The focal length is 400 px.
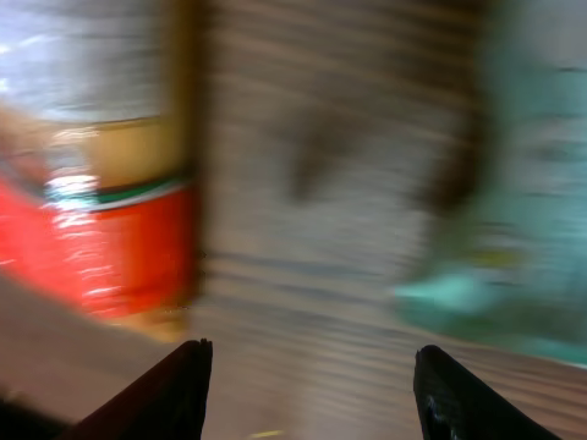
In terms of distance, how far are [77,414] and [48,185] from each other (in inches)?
8.38

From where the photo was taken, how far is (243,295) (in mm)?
145

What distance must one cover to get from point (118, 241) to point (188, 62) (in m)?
0.05

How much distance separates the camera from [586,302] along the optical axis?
0.11 meters

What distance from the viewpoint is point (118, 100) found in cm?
8.2

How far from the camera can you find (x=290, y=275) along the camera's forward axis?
5.22 inches

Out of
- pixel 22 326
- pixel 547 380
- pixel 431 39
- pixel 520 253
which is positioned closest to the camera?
pixel 431 39

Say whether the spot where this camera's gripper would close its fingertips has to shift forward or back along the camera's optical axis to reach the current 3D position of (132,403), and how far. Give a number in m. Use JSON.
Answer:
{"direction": "back", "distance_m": 0.030}

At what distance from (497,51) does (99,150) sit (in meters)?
0.09

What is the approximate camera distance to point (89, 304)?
0.383 ft

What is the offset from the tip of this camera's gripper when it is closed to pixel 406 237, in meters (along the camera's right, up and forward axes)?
(0.028, 0.029, 0.017)

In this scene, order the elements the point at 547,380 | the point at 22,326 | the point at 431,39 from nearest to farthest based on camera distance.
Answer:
the point at 431,39 → the point at 547,380 → the point at 22,326

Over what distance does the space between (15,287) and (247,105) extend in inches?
6.09

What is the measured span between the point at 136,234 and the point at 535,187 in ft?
0.33

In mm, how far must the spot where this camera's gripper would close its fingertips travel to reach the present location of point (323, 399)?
83

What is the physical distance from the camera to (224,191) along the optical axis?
12.1 cm

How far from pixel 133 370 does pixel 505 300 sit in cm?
17.2

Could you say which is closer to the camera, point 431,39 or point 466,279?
point 431,39

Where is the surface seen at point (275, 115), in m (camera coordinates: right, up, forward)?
(-0.004, 0.027, 0.103)

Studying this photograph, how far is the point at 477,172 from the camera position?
0.10m

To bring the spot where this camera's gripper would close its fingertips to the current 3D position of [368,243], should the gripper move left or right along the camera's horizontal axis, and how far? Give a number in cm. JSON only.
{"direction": "right", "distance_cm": 1.8}

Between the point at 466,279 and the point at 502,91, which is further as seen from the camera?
the point at 466,279

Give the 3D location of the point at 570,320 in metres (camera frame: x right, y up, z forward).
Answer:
(0.081, -0.030, 0.111)

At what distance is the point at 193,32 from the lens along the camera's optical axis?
0.10m

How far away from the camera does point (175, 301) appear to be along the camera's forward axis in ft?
0.41

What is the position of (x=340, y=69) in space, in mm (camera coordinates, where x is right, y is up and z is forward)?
(11, 35, 92)

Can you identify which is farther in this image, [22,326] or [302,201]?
[22,326]
